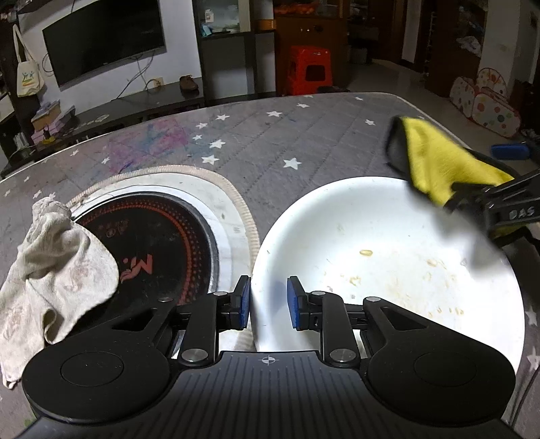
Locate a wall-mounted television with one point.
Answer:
[105, 37]

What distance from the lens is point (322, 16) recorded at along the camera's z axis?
1.687 meters

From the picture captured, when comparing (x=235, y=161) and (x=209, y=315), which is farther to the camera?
(x=235, y=161)

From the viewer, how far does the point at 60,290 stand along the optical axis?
187 millimetres

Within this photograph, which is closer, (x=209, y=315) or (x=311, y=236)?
(x=209, y=315)

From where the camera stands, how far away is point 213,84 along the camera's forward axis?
6.016ft

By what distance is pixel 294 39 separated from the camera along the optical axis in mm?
1758

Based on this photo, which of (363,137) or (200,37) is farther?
(200,37)

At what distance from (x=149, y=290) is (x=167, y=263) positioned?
0.032 metres

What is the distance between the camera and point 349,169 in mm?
298

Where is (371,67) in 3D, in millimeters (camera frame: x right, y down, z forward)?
(1648, -2476, 3262)

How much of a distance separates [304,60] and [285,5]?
2.003ft

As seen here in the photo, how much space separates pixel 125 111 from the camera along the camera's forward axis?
149.1cm

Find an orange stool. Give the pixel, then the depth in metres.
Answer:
[309, 69], 1.774 metres

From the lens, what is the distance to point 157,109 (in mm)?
1458

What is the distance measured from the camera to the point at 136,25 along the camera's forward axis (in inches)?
52.20

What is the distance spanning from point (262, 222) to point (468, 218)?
0.203 meters

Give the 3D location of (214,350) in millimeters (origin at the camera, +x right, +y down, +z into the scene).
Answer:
(-15, 36, 64)

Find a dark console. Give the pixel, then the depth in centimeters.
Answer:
[135,105], 154.4 centimeters

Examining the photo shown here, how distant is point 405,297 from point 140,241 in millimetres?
252
